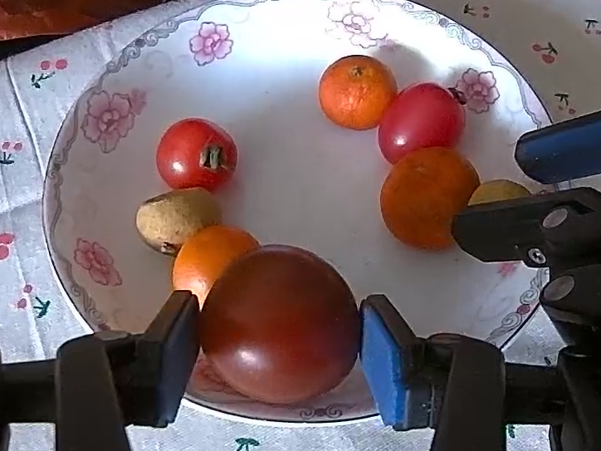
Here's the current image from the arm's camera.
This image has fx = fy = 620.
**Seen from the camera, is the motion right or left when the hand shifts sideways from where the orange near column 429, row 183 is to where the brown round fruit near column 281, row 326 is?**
left

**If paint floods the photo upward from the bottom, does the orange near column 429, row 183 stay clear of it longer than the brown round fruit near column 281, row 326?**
yes

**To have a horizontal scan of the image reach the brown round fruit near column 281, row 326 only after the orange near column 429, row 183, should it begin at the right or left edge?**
right

